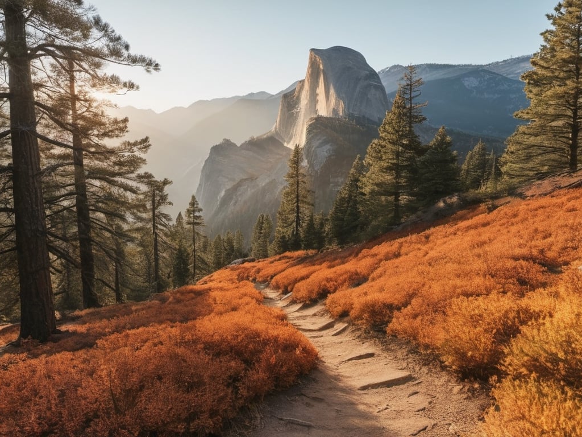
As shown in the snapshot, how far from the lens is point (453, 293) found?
22.3 ft

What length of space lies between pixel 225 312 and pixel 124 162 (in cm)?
976

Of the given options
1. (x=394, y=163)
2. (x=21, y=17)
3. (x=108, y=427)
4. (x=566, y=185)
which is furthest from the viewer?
(x=394, y=163)

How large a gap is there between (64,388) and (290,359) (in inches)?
146

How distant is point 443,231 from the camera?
14.9m

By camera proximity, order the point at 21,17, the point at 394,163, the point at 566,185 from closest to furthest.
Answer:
the point at 21,17
the point at 566,185
the point at 394,163

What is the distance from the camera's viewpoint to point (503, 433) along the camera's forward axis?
2917mm

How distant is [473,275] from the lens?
759cm

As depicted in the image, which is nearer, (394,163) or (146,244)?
(146,244)

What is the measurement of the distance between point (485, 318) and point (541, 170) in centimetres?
2522

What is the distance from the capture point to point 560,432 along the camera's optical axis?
8.45ft

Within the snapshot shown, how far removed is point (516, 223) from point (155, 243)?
86.1ft

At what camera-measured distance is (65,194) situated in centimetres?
1247

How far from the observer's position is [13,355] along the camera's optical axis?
5.83 metres

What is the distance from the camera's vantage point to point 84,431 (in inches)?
129

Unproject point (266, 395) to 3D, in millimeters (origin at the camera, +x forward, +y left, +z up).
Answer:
(4863, 447, -3130)

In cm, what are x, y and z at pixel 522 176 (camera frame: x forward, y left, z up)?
(2442, -1961, 361)

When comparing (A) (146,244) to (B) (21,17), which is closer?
(B) (21,17)

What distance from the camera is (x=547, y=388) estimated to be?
10.3 ft

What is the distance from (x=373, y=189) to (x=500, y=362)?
21.3 metres

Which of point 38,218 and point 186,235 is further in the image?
point 186,235

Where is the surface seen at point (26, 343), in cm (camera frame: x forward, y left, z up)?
(738, 745, -353)

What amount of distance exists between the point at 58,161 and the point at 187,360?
16.0 metres
